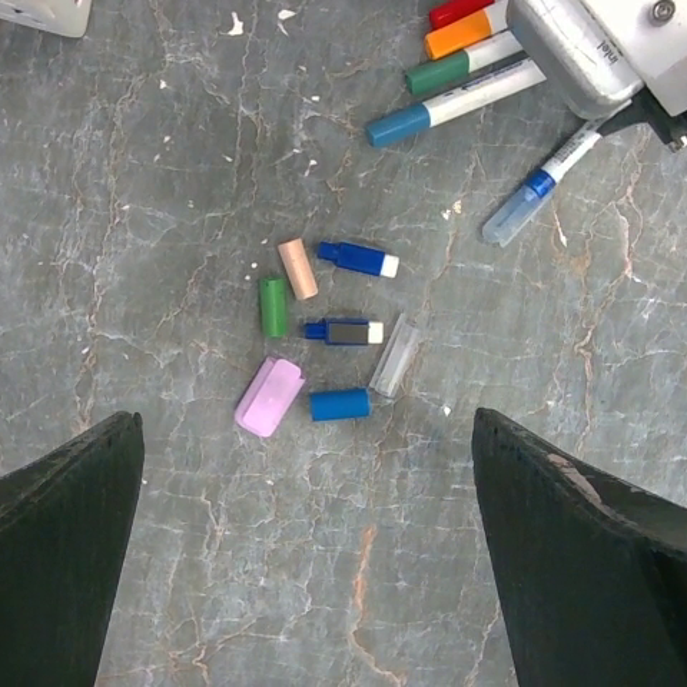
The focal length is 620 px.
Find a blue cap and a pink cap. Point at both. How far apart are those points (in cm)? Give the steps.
Blue cap: pixel (407, 120), depth ≈ 30.5 cm
Pink cap: pixel (275, 385), depth ≈ 32.1 cm
Offset in the image plane ≈ 14.7 cm
Depth offset = 32.1 - 30.5 = 1.6 cm
Straight-line distance = sqrt(offset in the image plane^2 + depth offset^2) = sqrt(14.7^2 + 1.6^2) = 14.8 cm
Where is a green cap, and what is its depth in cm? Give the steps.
Position in the image: (431, 75)
Edges: (407, 84), (469, 62)
Span in pixels = sqrt((469 - 407)^2 + (84 - 62)^2) = 66 px
Actual span ≈ 3.2 cm
Depth = focal length * actual span / span in pixels = 620 * 3.2 / 66 = 30.1 cm
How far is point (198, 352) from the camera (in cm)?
33.5
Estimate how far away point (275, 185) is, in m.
0.319
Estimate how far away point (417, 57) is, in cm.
30.9
